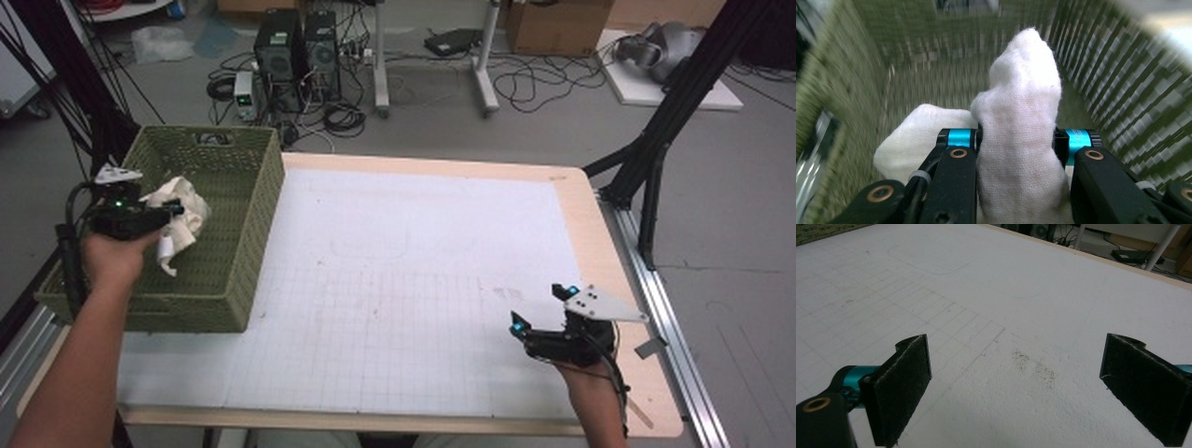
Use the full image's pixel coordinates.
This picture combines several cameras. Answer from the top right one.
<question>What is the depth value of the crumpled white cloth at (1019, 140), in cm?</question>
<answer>7.6 cm</answer>
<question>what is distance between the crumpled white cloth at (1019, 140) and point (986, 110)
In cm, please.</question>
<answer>1.8 cm</answer>
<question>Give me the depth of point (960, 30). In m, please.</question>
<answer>0.274 m</answer>
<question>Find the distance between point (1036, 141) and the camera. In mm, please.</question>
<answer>76 mm</answer>
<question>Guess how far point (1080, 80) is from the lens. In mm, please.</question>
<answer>259 mm</answer>
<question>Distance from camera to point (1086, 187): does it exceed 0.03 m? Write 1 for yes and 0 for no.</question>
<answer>1</answer>
